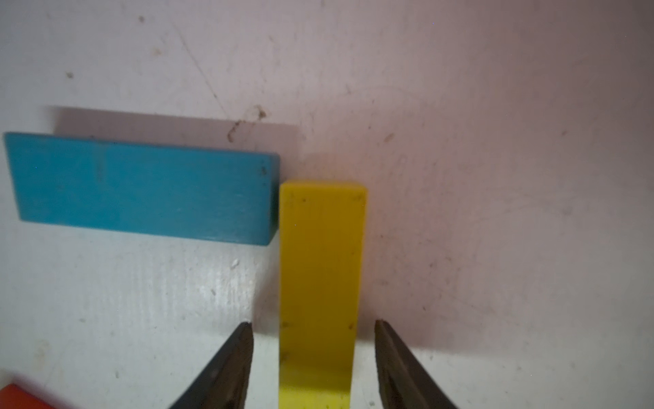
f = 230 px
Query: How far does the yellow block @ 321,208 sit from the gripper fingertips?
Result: Approximately 5.4 cm
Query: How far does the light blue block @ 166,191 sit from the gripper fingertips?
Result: Approximately 7.7 cm
